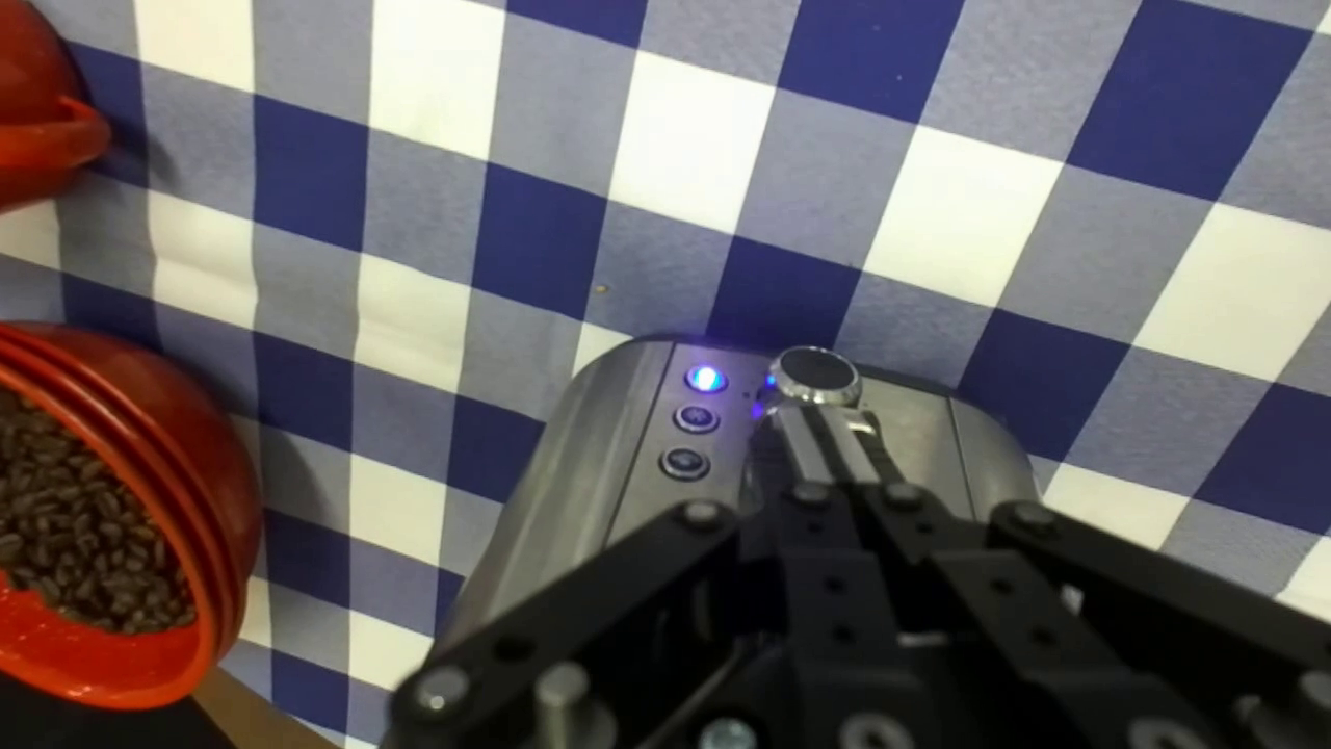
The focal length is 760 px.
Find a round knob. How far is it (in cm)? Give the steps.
Location: (815, 378)
Edge pixels: (769, 371), (860, 379)
Size in pixels = √((860 - 769)² + (379 - 371)²) = 91 px
True size ≈ 2.4 cm
Depth = focal length × true size / size in pixels = 760 × 2.4 / 91 = 20.0 cm
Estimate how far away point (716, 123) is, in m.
0.222
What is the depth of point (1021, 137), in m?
0.207
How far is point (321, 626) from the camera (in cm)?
35.3
